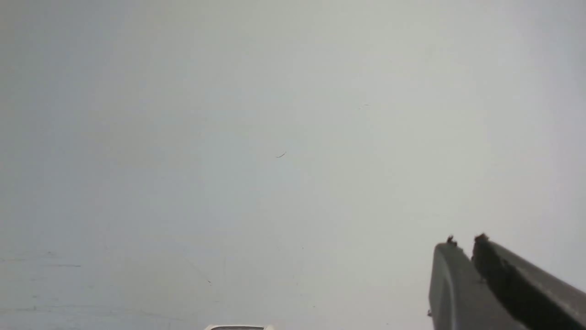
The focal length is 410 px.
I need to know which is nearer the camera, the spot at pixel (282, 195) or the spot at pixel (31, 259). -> the spot at pixel (282, 195)
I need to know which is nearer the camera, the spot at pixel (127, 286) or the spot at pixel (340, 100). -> the spot at pixel (340, 100)
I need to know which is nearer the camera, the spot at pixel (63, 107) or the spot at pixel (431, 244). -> the spot at pixel (431, 244)
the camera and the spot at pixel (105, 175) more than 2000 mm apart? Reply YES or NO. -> NO
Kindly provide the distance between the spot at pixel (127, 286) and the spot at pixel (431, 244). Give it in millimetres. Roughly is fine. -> 657 mm
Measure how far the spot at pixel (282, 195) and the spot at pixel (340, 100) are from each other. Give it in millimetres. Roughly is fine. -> 218 mm
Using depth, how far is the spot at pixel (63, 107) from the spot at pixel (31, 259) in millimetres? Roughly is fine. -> 373 mm
